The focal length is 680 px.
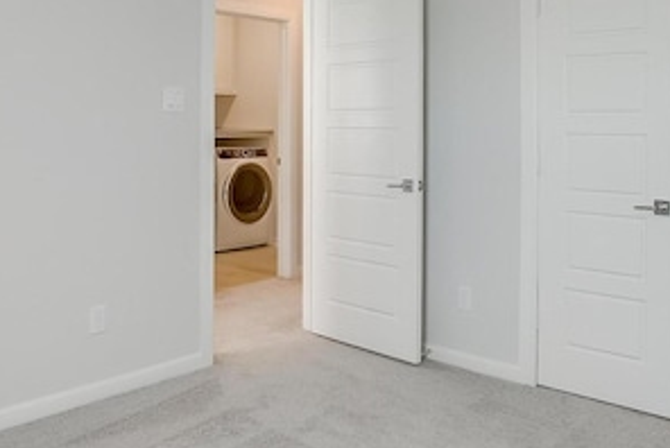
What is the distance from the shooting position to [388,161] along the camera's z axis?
11.7 ft

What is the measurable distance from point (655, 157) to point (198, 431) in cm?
217

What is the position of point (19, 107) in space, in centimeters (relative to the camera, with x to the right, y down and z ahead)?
(-127, -47, 263)

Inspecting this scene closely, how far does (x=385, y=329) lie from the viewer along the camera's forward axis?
3.70 m

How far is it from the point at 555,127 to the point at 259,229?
414cm

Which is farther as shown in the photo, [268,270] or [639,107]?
[268,270]

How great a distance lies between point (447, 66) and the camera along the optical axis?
11.3 ft

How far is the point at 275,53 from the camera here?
6.54 meters

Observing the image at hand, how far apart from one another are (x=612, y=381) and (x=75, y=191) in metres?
2.47

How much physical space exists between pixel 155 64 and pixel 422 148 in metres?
1.40

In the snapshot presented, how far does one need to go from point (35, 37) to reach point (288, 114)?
120 inches

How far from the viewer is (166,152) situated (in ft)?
10.5

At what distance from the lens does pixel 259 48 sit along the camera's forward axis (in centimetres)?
668

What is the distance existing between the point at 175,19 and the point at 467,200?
170 centimetres

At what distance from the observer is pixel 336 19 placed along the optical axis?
3.69 m

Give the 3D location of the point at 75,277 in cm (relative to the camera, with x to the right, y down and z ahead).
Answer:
(-112, 22, 293)

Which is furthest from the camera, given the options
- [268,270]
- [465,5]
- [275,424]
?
[268,270]

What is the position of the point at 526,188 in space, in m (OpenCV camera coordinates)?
(0.90, -0.18, 3.25)

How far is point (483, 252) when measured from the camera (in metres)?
3.46

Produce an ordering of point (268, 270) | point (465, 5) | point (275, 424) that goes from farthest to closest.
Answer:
point (268, 270), point (465, 5), point (275, 424)

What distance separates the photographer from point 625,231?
3.03m

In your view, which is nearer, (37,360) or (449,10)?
(37,360)

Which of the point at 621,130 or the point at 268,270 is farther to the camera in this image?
the point at 268,270
